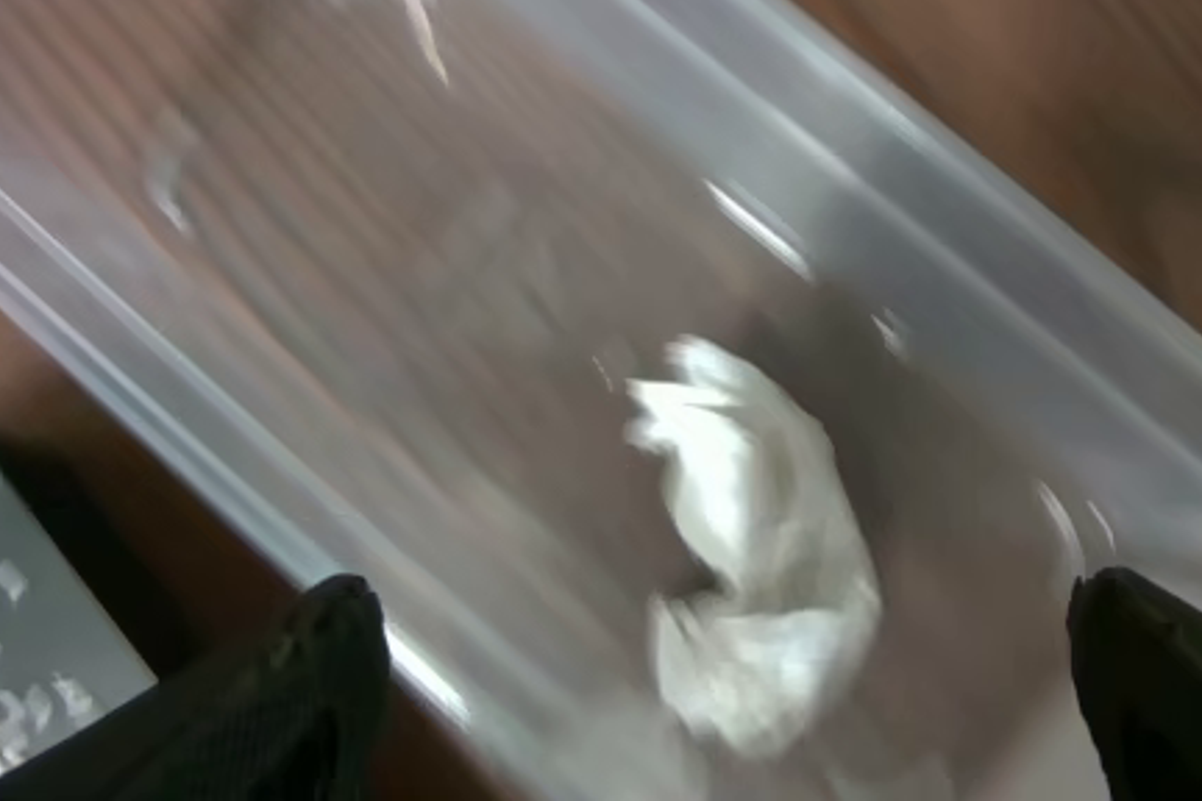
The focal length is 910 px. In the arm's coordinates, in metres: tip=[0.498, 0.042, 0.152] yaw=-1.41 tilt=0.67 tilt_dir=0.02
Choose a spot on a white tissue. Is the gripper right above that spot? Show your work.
White tissue: at (760, 643)
Where the gripper would land: (654, 538)
Offset right in the picture ≈ 0.029 m
Offset up in the picture ≈ -0.027 m
Picture right, in the arm's axes = (cos(yaw), sin(yaw)) = (cos(-1.41), sin(-1.41)) = (0.160, -0.987)
Picture up, in the arm's axes = (-sin(yaw), cos(yaw)) = (0.987, 0.160)
Move = offset right × picture right + offset up × picture up = 0.029 × (0.160, -0.987) + (-0.027) × (0.987, 0.160) = (-0.022, -0.033) m
Target = tip + move = (0.498, 0.042) + (-0.022, -0.033) = (0.476, 0.009) m
Distance to move = √((-0.022)² + (-0.033)²) = 0.040 m
Lined up (within 0.02 m)? 0.040 ≥ 0.02, so no
